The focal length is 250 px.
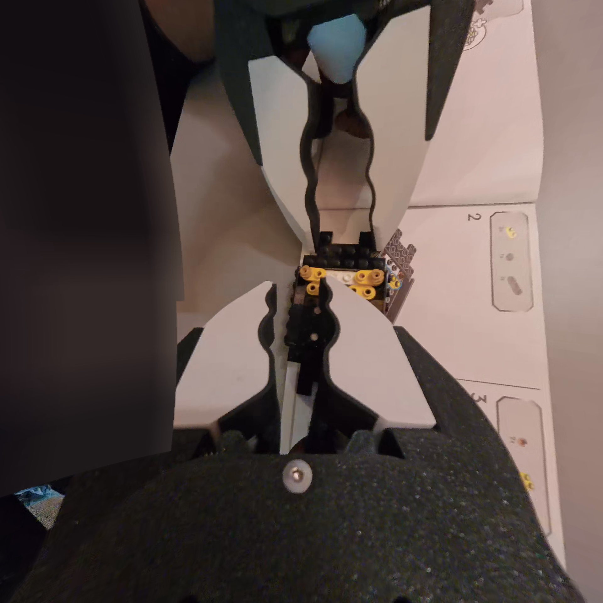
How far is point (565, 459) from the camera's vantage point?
0.369 feet

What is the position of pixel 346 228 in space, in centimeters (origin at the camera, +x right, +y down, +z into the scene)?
(2.9, -4.7, 16.3)

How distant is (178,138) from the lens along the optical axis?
0.741ft

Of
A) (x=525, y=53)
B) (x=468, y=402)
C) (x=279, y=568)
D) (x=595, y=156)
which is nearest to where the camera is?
(x=279, y=568)

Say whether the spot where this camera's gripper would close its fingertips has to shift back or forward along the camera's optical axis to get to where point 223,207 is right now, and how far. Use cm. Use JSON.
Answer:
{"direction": "forward", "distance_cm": 5.2}

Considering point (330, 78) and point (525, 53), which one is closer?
point (330, 78)

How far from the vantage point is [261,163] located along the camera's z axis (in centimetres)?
13.1

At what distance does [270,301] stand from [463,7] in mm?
124

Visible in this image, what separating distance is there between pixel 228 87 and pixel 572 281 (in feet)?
0.62

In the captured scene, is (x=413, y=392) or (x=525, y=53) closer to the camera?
(x=413, y=392)

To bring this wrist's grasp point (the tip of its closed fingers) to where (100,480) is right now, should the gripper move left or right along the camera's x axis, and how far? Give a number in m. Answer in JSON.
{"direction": "left", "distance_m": 0.041}

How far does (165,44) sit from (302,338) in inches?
10.25

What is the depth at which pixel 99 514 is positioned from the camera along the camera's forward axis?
48 mm

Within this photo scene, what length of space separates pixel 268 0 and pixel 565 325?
0.19 m

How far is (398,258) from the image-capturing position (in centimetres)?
15.1

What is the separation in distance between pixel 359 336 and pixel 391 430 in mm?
34

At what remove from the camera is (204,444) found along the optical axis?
2.39 inches

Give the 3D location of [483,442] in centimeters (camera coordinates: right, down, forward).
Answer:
(4.2, 3.3, 5.8)

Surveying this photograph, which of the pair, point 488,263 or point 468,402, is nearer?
point 468,402

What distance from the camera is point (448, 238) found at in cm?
14.6

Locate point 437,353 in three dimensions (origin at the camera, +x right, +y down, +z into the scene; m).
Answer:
(0.073, 0.028, 0.135)

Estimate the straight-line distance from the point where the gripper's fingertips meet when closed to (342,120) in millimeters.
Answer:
106

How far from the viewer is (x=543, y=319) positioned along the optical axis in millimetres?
126

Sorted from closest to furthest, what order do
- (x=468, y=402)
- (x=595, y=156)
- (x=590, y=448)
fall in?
(x=468, y=402)
(x=590, y=448)
(x=595, y=156)

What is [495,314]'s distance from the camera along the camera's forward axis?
13.2cm

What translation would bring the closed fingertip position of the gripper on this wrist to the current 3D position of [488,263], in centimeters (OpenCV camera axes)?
(10.3, -1.1, -0.6)

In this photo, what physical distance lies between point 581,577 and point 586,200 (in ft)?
0.56
